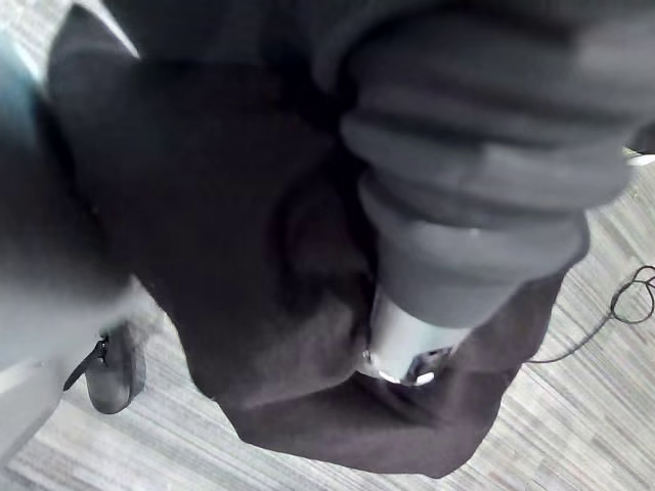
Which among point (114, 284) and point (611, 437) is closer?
point (114, 284)

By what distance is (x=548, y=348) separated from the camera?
0.79 meters

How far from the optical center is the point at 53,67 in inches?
4.15

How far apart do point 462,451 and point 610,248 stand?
0.96 m

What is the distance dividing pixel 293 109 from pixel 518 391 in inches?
36.20

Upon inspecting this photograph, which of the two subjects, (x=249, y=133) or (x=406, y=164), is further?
(x=249, y=133)

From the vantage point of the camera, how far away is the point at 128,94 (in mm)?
77

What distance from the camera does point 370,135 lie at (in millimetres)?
53

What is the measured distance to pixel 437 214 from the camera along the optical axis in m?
0.05

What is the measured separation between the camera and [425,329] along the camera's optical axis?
0.07m

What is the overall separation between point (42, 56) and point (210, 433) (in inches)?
27.44

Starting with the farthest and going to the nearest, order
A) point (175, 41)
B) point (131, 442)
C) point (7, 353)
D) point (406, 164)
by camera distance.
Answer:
point (131, 442) → point (7, 353) → point (175, 41) → point (406, 164)

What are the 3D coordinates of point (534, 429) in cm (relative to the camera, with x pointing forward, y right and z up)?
(79.3, 51.0, -44.6)

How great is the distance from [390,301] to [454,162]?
3.4cm

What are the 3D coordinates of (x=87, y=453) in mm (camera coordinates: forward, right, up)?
(531, -428, -343)

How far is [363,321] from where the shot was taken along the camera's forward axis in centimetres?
7.7

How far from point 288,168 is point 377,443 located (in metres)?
0.12

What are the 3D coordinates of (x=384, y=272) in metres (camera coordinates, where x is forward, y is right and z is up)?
(0.065, 0.010, -0.004)

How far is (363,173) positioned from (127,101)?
0.06 metres

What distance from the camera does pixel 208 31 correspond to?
6.8 cm

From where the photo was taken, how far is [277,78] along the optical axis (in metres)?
0.07

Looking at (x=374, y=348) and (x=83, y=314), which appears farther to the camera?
(x=83, y=314)

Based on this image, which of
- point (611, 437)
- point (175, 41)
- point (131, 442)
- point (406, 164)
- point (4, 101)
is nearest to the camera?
point (406, 164)
